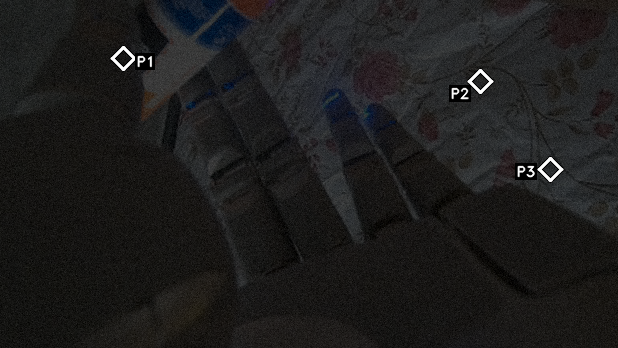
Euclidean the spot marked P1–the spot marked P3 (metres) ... 0.49
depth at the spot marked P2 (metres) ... 0.49
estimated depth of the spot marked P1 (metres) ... 0.08
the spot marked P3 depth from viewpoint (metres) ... 0.43
